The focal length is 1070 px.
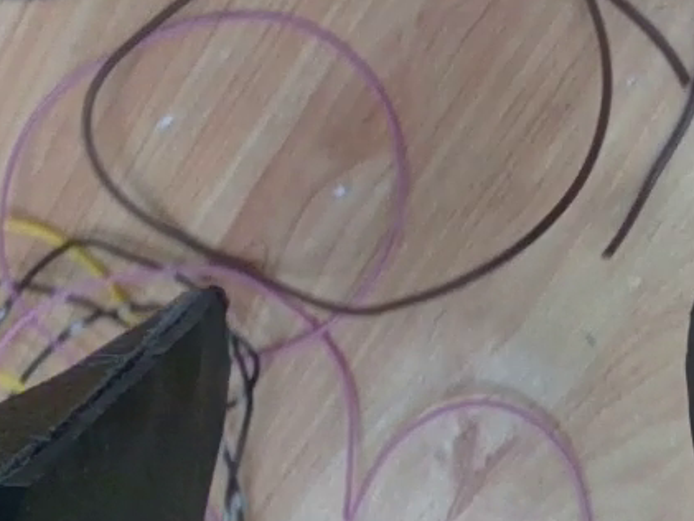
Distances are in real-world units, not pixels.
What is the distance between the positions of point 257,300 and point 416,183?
0.043 m

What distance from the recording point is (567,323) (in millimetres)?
213

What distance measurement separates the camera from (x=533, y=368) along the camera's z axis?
0.217m

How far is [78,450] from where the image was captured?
0.096 metres

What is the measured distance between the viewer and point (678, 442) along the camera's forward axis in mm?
211

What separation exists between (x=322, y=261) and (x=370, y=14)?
0.170ft

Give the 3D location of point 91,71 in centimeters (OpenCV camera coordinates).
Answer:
(-5.3, -4.0, 23.1)

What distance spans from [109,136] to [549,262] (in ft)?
0.318

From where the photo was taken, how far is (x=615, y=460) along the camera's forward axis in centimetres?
21.6

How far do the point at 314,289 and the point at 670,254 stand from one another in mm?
73

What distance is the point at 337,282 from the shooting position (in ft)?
0.738

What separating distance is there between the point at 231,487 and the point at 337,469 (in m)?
0.023

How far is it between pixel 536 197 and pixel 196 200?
0.072 m

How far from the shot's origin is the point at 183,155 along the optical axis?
0.751ft

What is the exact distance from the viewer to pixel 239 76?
22.2 cm

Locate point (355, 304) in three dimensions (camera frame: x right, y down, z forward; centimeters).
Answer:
(0.2, 0.9, 22.5)

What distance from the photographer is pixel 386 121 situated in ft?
0.706

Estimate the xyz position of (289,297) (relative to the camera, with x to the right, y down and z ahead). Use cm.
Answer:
(-1.1, 0.7, 22.8)
